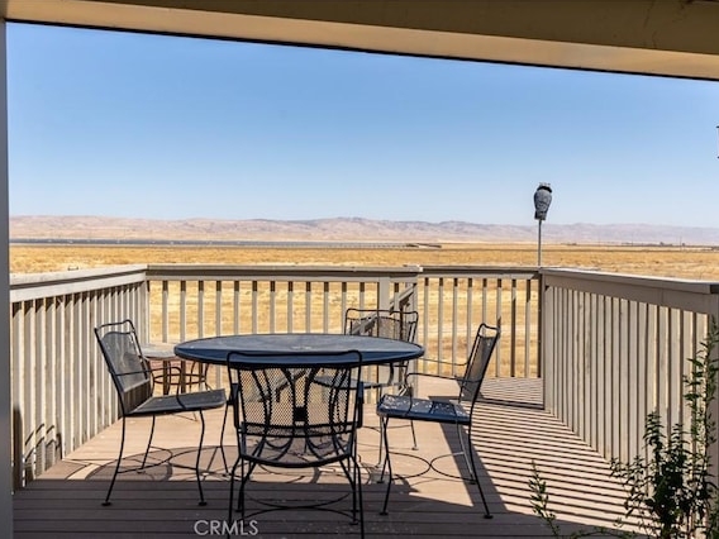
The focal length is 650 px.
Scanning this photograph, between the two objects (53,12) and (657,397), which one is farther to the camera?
(657,397)

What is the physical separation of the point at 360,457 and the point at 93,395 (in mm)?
1700

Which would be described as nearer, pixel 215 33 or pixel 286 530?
pixel 215 33

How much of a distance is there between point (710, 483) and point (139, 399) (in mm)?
3618

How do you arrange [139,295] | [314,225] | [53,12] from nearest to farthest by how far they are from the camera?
[53,12], [139,295], [314,225]

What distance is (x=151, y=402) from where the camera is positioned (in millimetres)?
3170

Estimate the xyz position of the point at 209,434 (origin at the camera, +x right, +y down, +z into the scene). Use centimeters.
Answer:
(-93, 103, 402)

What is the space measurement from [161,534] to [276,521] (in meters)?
0.47

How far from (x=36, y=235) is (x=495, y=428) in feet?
210

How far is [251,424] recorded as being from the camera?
7.96ft

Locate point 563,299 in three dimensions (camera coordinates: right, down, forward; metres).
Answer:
(1.40, 0.20, 4.46)

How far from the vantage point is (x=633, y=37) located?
7.26ft

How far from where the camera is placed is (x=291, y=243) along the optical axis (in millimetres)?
53158

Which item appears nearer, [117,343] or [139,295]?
[117,343]

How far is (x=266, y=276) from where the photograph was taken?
4895 mm

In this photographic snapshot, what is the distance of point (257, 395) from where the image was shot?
2.43 metres

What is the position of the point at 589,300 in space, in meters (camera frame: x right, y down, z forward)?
(1.39, 0.19, 3.94)

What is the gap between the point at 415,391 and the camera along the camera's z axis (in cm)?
501

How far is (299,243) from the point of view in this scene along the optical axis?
5435cm

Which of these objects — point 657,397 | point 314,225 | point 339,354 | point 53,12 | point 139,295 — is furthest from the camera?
point 314,225

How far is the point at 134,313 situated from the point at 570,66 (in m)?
3.46

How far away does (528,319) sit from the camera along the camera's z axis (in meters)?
5.70

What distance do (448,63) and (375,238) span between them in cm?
7108
